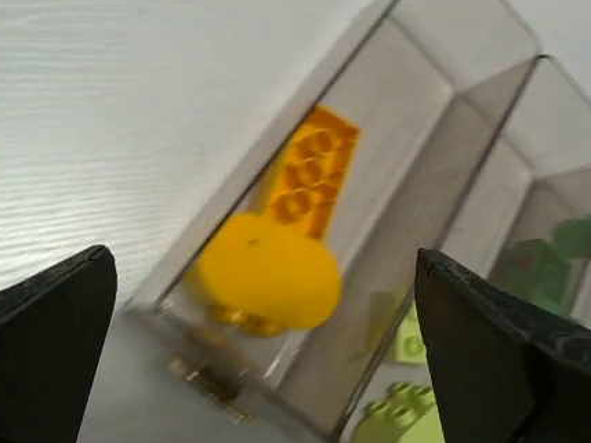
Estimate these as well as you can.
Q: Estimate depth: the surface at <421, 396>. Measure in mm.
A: 251
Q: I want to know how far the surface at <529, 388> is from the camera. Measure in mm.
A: 82
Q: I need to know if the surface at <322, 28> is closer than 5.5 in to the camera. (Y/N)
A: N
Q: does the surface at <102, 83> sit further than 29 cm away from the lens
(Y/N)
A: N
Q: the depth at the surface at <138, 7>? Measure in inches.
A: 9.6
